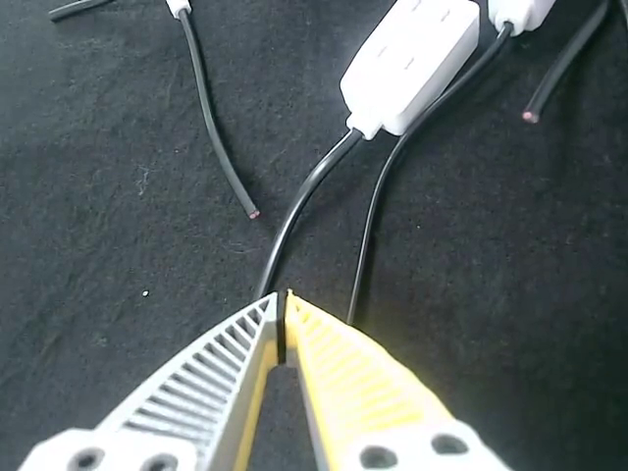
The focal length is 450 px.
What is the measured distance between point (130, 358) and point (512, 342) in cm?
13.9

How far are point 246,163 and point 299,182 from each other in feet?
0.084

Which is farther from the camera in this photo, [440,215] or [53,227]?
[53,227]

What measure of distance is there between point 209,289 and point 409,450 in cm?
11.5

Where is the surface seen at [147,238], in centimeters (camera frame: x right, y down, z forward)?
(-6.6, 0.4, 19.0)

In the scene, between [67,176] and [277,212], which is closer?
[277,212]

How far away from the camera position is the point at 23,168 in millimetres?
226

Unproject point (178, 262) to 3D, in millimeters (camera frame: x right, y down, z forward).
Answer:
(-51, 13, 182)

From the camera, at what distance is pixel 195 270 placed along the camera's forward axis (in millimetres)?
179

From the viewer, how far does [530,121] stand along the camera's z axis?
153 millimetres

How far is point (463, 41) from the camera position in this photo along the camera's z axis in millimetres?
151

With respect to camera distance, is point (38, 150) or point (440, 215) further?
point (38, 150)

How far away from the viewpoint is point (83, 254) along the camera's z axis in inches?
7.84

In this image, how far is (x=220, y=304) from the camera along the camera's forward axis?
0.562 ft

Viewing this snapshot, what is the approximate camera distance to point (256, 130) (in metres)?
0.188

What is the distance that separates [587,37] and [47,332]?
238 mm

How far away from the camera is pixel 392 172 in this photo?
0.537 ft

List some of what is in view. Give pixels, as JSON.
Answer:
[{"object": "cord", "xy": [309, 186]}]
